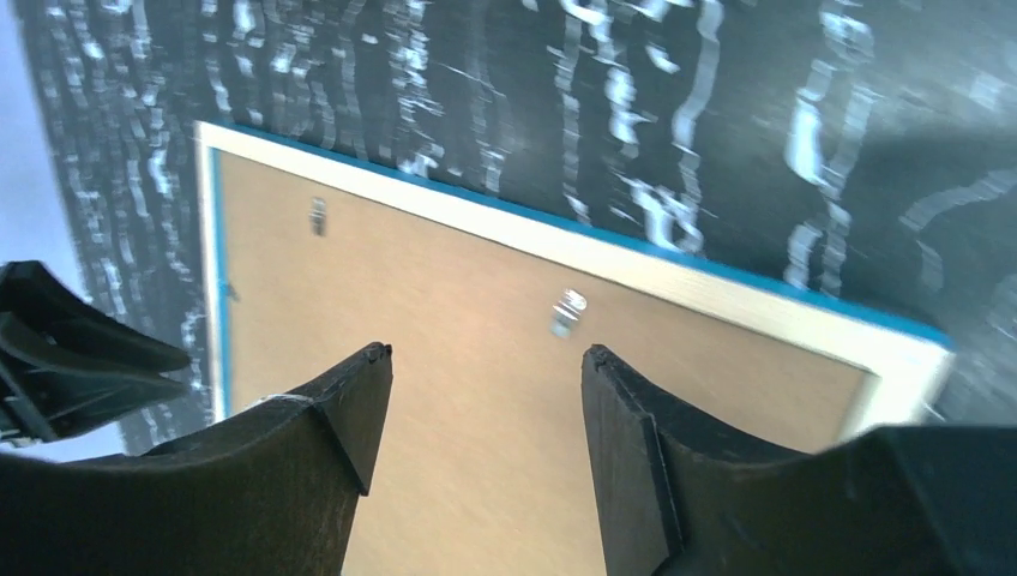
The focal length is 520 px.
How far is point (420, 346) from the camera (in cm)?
30.1
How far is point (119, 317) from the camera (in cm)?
58.1
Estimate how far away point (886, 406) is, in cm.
17.8
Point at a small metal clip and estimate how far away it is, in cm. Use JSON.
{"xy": [570, 306], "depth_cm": 24.1}
